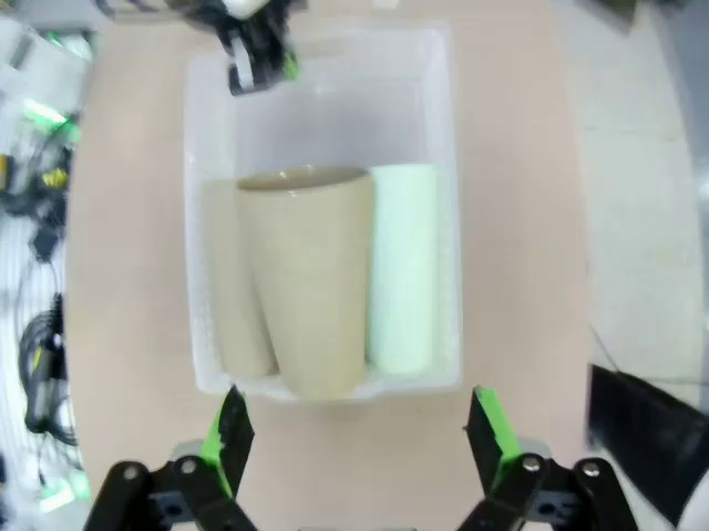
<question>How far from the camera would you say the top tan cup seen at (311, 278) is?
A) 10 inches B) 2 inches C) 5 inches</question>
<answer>A) 10 inches</answer>
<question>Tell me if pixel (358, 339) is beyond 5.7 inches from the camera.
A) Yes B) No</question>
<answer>A) Yes</answer>
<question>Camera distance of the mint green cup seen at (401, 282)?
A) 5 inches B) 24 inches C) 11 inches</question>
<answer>C) 11 inches</answer>
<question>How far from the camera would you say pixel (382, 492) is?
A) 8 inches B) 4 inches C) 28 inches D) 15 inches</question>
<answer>D) 15 inches</answer>
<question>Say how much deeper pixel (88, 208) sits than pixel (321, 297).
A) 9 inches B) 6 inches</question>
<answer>B) 6 inches</answer>
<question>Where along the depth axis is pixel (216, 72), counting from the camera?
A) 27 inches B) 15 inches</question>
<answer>B) 15 inches</answer>
